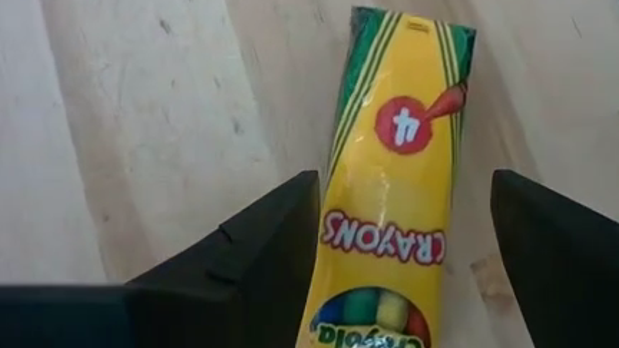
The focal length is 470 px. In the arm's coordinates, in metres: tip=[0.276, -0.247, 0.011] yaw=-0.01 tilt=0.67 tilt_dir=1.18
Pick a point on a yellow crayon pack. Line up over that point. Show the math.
Yellow crayon pack: pixel (393, 188)
Where the gripper would land: (405, 188)
Error right in the image: about -0.003 m
Error up in the image: about 0.000 m
Image right, in the arm's axes = (cos(yaw), sin(yaw)) = (cos(-0.01), sin(-0.01)) = (1.000, -0.010)
Image up, in the arm's axes = (-sin(yaw), cos(yaw)) = (0.010, 1.000)
Move = error right * image right + error up * image up = -0.003 * (1.000, -0.010) + 0.000 * (0.010, 1.000) = (-0.003, 0.000) m
New position = tip + move = (0.276, -0.247) + (-0.003, 0.000) = (0.273, -0.247) m
Distance to move = sqrt((-0.003)^2 + 0.000^2) = 0.003 m
Already lined up (within 0.02 m)? 0.003 < 0.02, so yes
